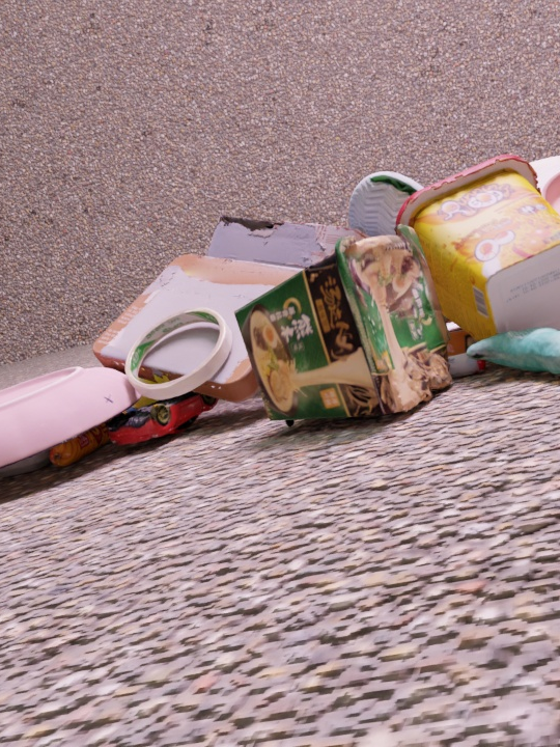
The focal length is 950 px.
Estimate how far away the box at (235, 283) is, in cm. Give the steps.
Opposite edges: (94, 355), (360, 235)
Real size ≈ 25.5 cm
Size in pixels = √((360 - 94)² + (355 - 235)²) = 292 px
Distance = focal length · real size / size in pixels = 950 · 25.5 / 292 = 83.0 cm
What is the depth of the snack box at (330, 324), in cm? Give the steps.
Opposite edges: (250, 364), (439, 307)
Real size ≈ 13.2 cm
Size in pixels = √((439 - 250)² + (364 - 307)²) = 197 px
Distance = focal length · real size / size in pixels = 950 · 13.2 / 197 = 63.7 cm
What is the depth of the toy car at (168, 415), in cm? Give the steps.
Opposite edges: (108, 432), (216, 400)
Real size ≈ 9.0 cm
Size in pixels = √((216 - 108)² + (432 - 400)²) = 113 px
Distance = focal length · real size / size in pixels = 950 · 9.0 / 113 = 75.7 cm
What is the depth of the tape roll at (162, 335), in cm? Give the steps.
Opposite edges: (129, 381), (228, 326)
Real size ≈ 8.8 cm
Size in pixels = √((228 - 129)² + (381 - 326)²) = 113 px
Distance = focal length · real size / size in pixels = 950 · 8.8 / 113 = 74.0 cm
